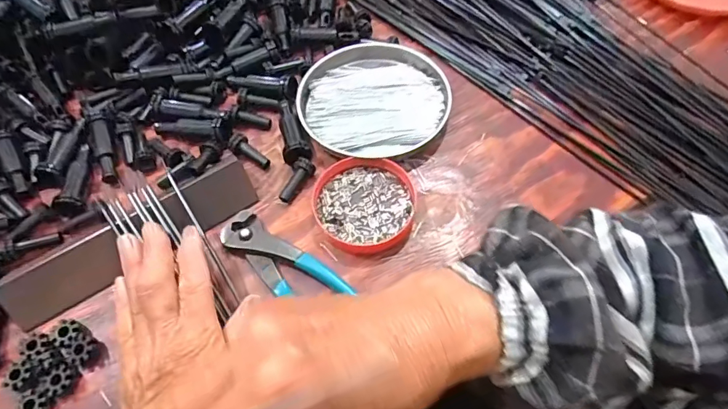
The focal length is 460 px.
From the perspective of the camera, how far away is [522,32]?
0.45 metres

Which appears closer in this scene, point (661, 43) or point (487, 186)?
point (487, 186)

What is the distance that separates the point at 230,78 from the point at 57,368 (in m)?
0.27

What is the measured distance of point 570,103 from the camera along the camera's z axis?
1.359ft

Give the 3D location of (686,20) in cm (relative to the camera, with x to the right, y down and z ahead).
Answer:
(32.9, -18.8, 46.9)

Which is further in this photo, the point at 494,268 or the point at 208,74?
the point at 208,74

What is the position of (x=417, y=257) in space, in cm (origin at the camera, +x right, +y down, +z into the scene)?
(4.0, 4.0, 34.4)

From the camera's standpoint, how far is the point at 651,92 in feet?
1.33

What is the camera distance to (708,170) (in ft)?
1.22

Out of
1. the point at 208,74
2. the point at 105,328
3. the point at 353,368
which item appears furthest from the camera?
the point at 208,74

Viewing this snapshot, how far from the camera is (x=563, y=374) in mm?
189

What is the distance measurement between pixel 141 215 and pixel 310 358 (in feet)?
0.78

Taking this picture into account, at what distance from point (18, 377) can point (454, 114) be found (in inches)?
15.12

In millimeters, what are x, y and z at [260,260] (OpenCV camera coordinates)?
(-78, 42, 347)

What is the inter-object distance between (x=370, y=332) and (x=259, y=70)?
1.066 ft

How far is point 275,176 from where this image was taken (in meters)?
0.39

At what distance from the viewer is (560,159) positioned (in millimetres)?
386

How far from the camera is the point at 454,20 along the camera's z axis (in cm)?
47.3

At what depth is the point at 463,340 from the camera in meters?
0.19

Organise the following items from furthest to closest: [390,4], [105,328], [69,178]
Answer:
[390,4] > [69,178] > [105,328]

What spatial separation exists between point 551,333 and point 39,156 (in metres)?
0.42

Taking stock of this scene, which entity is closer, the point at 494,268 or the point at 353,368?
the point at 353,368
